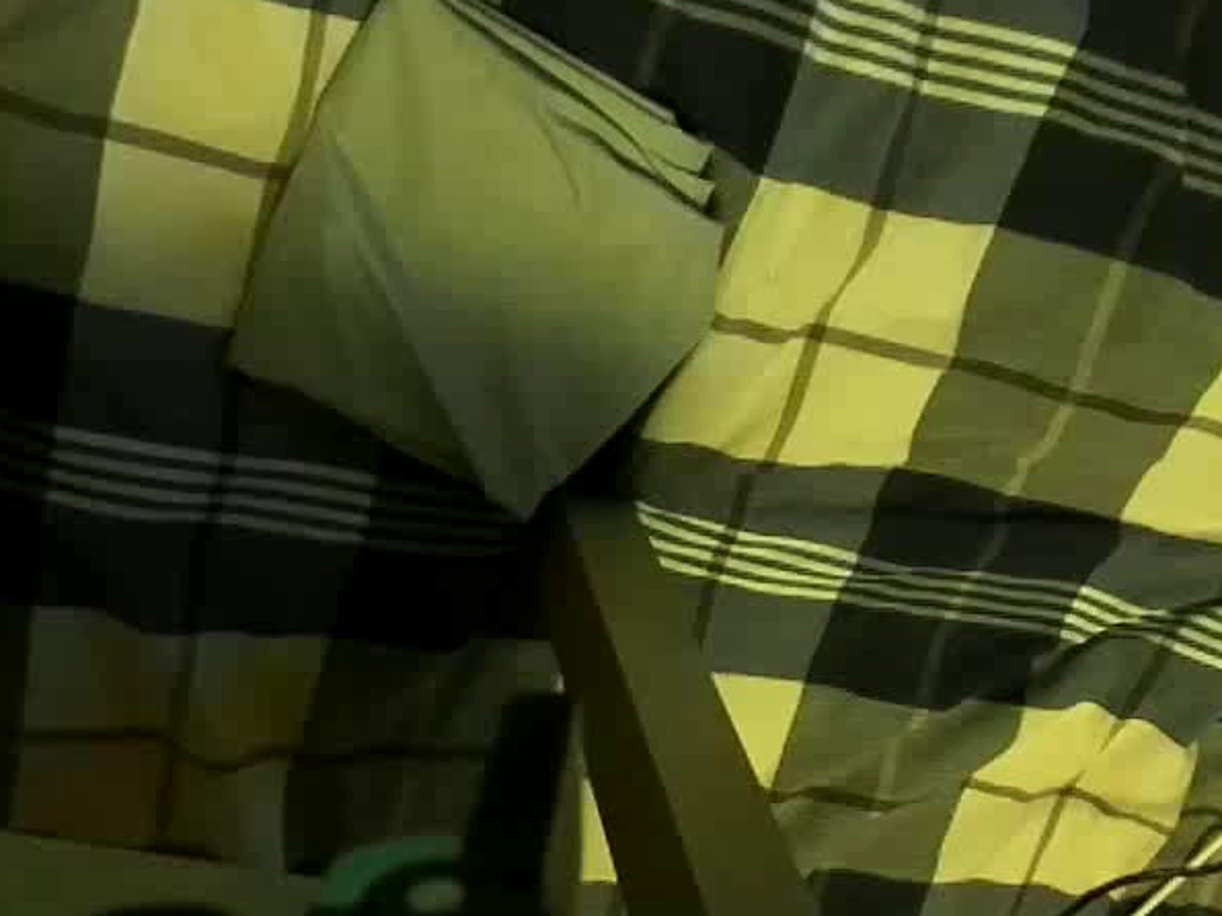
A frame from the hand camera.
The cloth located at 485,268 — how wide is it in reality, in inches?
8.0 in

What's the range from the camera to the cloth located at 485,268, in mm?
715 mm

